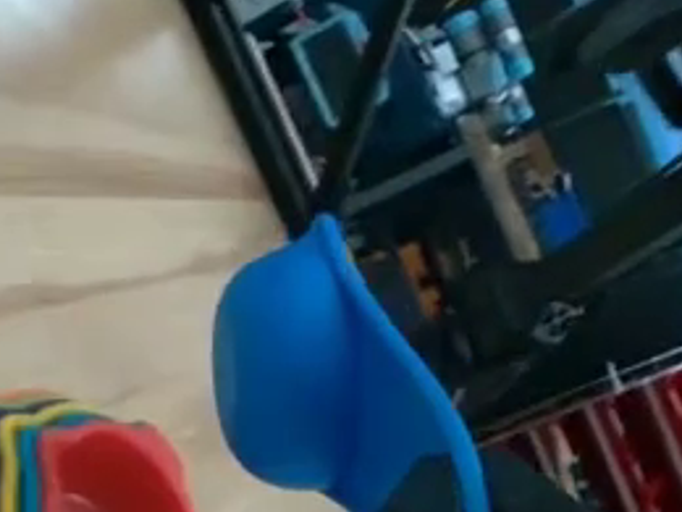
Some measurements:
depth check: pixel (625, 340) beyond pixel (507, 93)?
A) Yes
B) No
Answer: A)
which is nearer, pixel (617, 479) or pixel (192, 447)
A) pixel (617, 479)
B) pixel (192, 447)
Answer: B)
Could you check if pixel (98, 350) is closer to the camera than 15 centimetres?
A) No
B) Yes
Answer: A)
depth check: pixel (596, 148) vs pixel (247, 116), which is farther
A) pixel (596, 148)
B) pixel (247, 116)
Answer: A)
